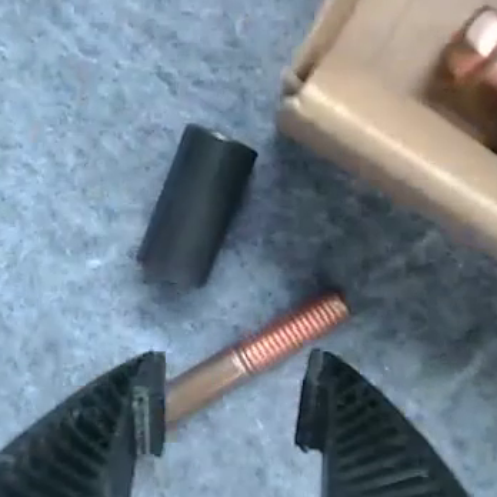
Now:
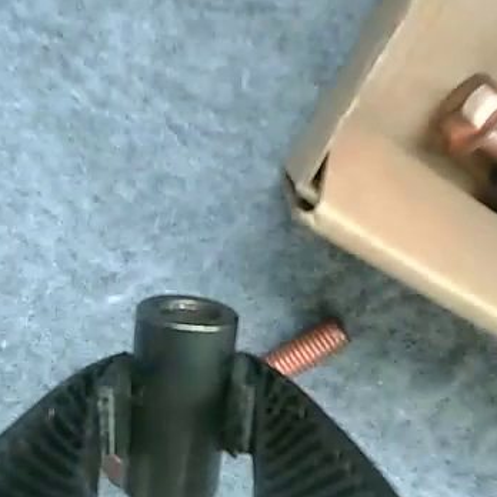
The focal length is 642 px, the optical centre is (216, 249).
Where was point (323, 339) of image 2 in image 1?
[322, 311]
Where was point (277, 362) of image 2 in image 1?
[272, 337]
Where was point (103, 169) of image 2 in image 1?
[89, 120]
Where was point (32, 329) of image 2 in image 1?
[4, 298]
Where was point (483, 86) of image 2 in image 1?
[487, 12]
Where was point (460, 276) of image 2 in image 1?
[468, 173]
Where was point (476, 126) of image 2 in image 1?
[481, 54]
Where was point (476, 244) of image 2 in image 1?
[487, 166]
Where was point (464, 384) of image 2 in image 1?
[482, 373]
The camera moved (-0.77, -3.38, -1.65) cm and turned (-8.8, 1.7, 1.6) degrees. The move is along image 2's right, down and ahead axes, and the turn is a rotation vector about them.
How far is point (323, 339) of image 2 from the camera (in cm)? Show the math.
Same point in image 1: (322, 311)
Lens distortion: small
With the camera's turn undone = (322, 311) rotated by (8.8, -1.7, -1.6) degrees = (303, 209)
Shift in y = 209 - 339 = -130 px
Pixels from centre = 209 - 249 = -40 px
Depth = (focal length * move down - pixels from centre * move ahead) / shift = (642 * (-3.38) - (-40) * (-1.65)) / (-130) = (-2169.96 - 66) / (-130) = -2235.96 / (-130) = 17.2 cm
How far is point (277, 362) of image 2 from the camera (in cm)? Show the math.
Same point in image 1: (272, 337)
Lens distortion: small
With the camera's turn undone = (272, 337) rotated by (8.8, -1.7, -1.6) degrees = (253, 236)
Shift in y = 236 - 362 = -126 px
Pixels from centre = 236 - 249 = -13 px
Depth = (focal length * move down - pixels from centre * move ahead) / shift = (642 * (-3.38) - (-13) * (-1.65)) / (-126) = (-2169.96 - 21.45) / (-126) = -2191.41 / (-126) = 17.4 cm
